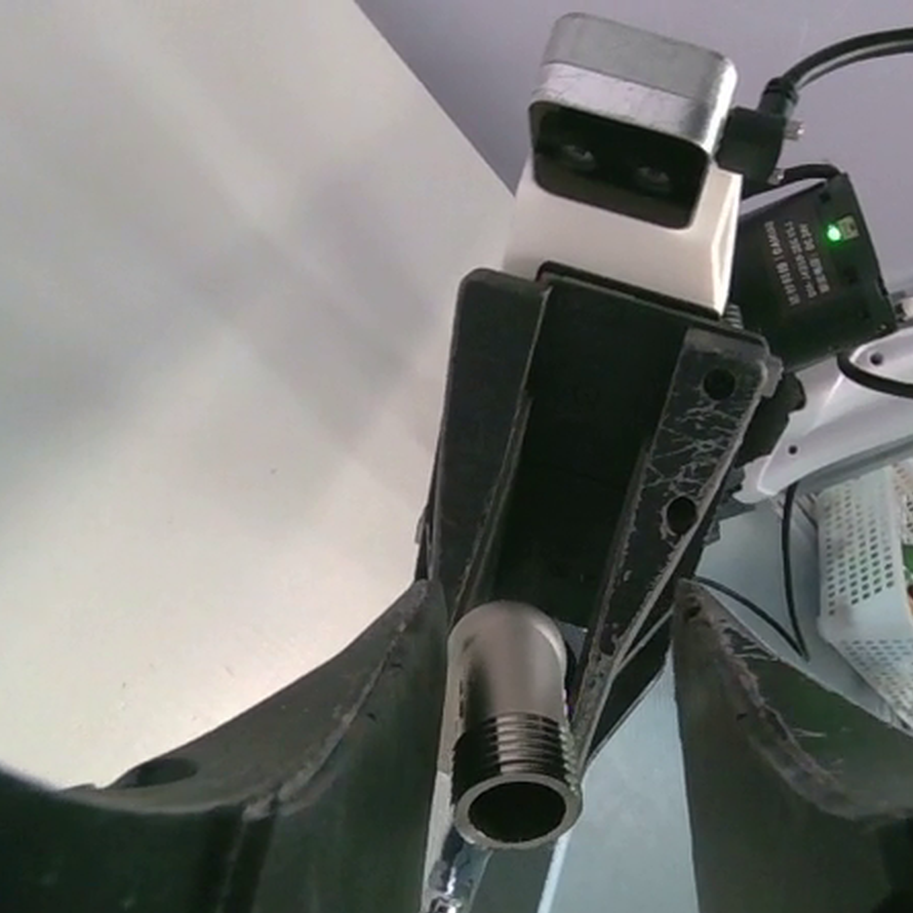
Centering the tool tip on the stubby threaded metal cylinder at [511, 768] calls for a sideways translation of 0.7 cm left.
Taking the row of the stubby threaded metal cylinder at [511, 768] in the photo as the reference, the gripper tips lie above it.
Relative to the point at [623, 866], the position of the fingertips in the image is higher.
